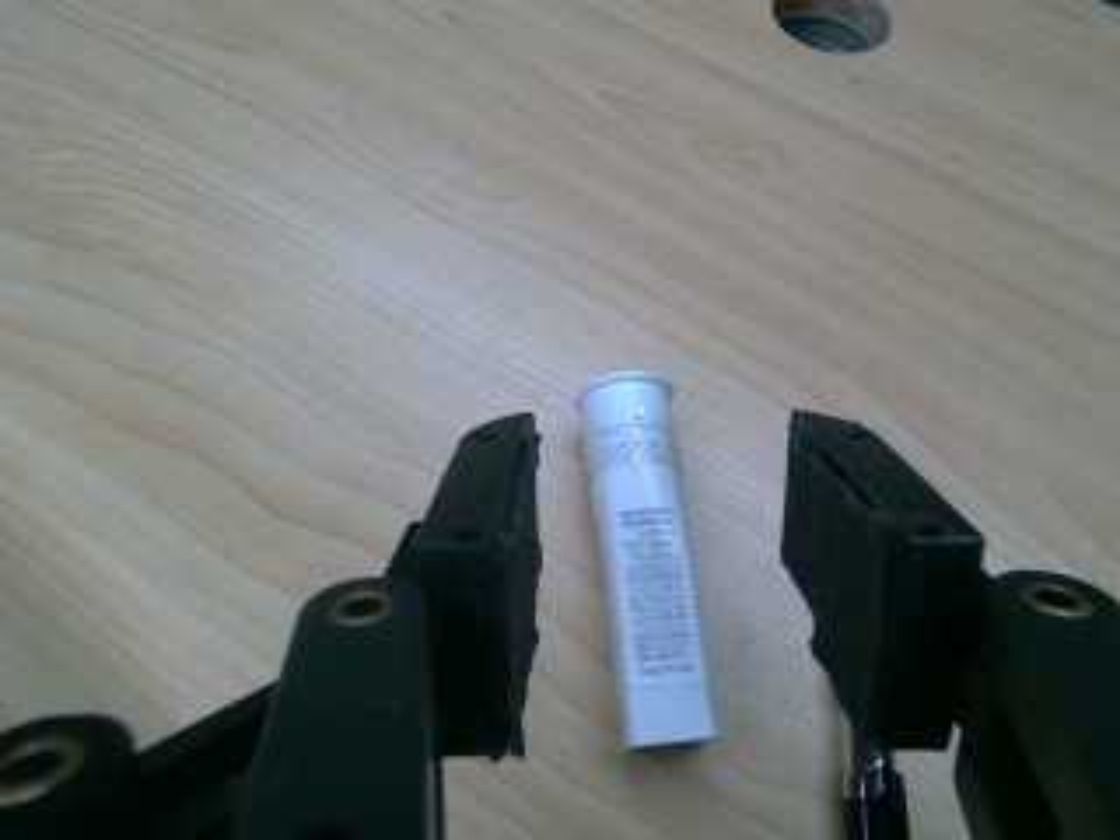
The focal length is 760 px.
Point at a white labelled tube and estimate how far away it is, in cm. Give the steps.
Pixel: (652, 561)
Endpoints: (621, 372), (672, 743)
Span in pixels = sqrt((672 - 621)^2 + (743 - 372)^2) = 374 px
Real span: about 8.7 cm
Depth = focal length * real span / span in pixels = 760 * 8.7 / 374 = 17.7 cm
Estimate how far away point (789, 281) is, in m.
0.24
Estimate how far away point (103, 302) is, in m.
0.23
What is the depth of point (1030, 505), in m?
0.21
